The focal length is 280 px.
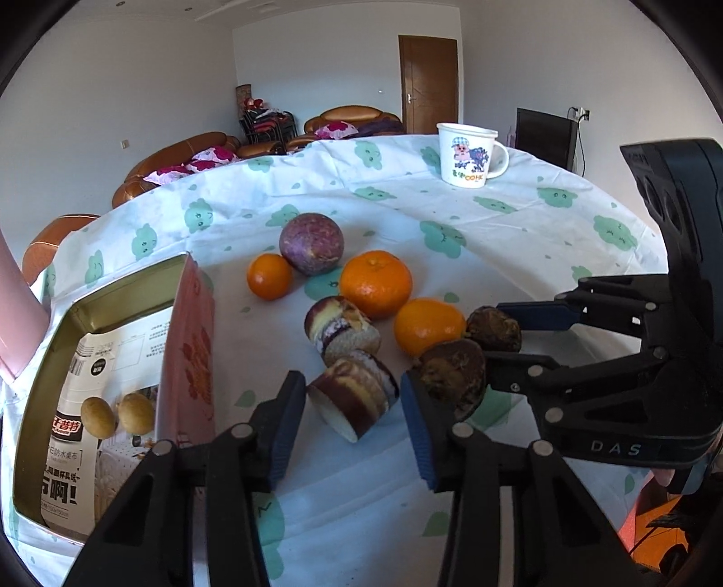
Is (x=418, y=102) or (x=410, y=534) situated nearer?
(x=410, y=534)

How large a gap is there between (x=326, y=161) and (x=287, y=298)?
0.284 metres

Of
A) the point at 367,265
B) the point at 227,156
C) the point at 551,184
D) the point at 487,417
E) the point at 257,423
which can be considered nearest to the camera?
the point at 257,423

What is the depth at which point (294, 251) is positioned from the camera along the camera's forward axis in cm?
19.6

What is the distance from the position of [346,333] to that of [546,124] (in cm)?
193.0

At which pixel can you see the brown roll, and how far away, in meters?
(355, 399), 0.106 meters

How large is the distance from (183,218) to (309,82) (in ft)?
14.376

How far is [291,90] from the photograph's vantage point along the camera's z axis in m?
3.234

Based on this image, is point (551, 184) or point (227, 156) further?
point (227, 156)

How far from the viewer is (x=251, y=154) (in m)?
2.815

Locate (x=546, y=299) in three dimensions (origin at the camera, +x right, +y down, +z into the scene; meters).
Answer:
(0.153, -0.007, 0.180)

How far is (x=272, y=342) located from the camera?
0.172 metres

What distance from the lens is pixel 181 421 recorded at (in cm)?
9.7

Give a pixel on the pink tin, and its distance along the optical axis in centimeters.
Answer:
(187,343), 13.4 centimeters

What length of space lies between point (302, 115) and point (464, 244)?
4509 mm

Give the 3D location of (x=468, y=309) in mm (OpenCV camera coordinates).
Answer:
(80, 0, 182)

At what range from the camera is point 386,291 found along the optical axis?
165 millimetres

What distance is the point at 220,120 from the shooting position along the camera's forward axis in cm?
294.3

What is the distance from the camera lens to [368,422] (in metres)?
0.107
